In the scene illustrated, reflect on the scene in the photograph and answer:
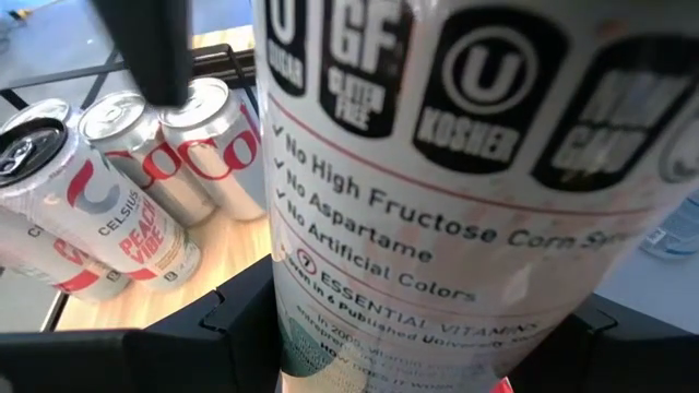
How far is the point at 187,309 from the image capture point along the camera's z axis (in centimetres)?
6.6

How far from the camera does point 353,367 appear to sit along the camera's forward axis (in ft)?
0.224

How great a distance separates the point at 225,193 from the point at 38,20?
13.609 ft

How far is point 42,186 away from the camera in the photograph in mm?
199

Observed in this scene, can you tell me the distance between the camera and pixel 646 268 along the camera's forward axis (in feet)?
1.010

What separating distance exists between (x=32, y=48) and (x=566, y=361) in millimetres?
3924

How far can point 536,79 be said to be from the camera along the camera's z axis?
33mm

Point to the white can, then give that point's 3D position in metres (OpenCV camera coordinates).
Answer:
(437,164), at (0.010, -0.004, 0.040)

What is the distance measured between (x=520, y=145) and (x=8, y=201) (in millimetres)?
268

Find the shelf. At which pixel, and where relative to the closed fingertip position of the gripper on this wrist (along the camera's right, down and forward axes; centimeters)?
(220,251), offset (-13.5, 2.9, 22.3)

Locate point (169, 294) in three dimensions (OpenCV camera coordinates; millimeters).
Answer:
(-163, 84, 314)

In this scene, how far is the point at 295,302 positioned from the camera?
67 mm

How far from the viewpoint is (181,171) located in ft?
1.009

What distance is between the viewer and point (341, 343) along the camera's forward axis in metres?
0.065

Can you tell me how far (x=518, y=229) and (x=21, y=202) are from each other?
0.863 feet

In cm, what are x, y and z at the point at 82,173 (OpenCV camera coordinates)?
(-16.4, -1.6, 21.2)

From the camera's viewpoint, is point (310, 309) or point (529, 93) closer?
point (529, 93)

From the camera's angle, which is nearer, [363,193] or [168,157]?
[363,193]
